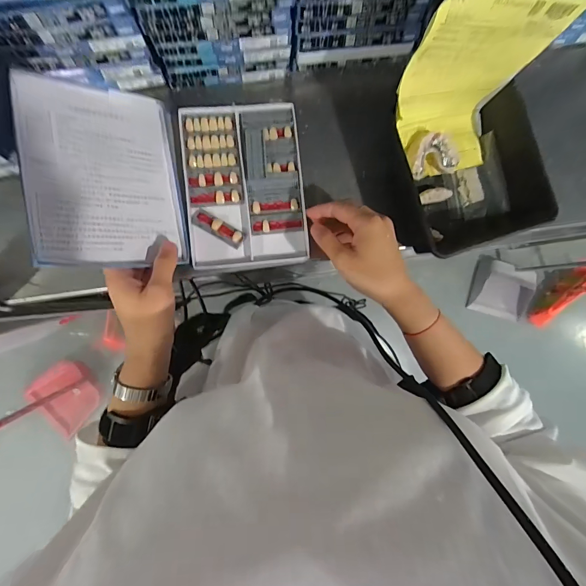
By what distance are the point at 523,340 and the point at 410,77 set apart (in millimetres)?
1573

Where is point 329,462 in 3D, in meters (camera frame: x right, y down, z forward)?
(0.023, 0.104, 0.209)

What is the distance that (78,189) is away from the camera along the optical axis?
33.6cm

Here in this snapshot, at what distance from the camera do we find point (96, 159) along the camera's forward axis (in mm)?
353

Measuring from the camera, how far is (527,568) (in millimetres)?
171

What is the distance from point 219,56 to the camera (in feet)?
1.198

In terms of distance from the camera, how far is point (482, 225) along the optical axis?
0.430 m

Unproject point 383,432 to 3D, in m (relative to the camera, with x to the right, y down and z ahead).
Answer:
(0.061, 0.094, 0.230)

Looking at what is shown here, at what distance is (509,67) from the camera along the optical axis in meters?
0.358

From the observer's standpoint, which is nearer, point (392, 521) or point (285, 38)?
point (392, 521)

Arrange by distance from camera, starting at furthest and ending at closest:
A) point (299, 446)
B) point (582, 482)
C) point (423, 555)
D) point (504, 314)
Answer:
point (504, 314)
point (582, 482)
point (299, 446)
point (423, 555)

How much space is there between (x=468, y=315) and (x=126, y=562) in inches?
59.79

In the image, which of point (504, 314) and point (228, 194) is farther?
point (504, 314)

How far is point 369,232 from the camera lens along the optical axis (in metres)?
0.335

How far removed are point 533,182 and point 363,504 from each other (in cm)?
39.4

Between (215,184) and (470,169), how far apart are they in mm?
317

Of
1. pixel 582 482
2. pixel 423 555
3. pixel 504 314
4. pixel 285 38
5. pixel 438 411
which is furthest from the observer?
pixel 504 314

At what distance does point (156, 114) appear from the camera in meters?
0.393

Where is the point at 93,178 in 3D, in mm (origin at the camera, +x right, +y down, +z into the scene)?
(-204, -117, 348)

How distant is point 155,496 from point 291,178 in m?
0.338

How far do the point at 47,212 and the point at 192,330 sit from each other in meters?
0.249

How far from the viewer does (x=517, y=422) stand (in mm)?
327

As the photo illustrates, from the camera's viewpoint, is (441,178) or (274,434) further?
(441,178)
